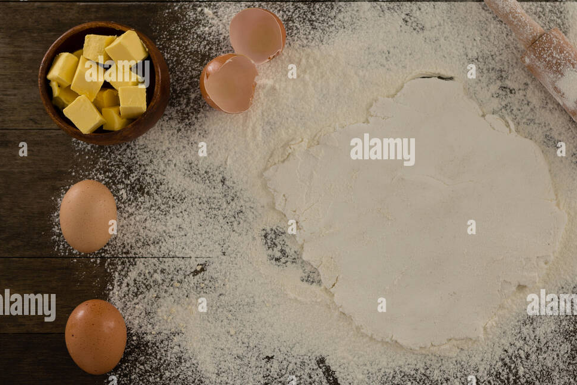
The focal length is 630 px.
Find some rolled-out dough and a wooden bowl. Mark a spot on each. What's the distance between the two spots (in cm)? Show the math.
Rolled-out dough: at (423, 217), depth ≈ 48.2 cm
Wooden bowl: at (152, 90), depth ≈ 46.9 cm
Gap in the image plane ≈ 22.4 cm
Depth gap = 48.2 − 46.9 = 1.3 cm
Distance = √(gap in the image plane² + depth gap²) = √(22.4² + 1.3²) = 22.4 cm
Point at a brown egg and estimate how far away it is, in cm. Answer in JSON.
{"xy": [95, 336], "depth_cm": 45.7}
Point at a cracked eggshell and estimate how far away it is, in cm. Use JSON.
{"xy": [229, 83], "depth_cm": 47.3}
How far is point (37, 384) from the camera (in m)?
0.49
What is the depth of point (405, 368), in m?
0.49
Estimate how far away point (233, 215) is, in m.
0.50
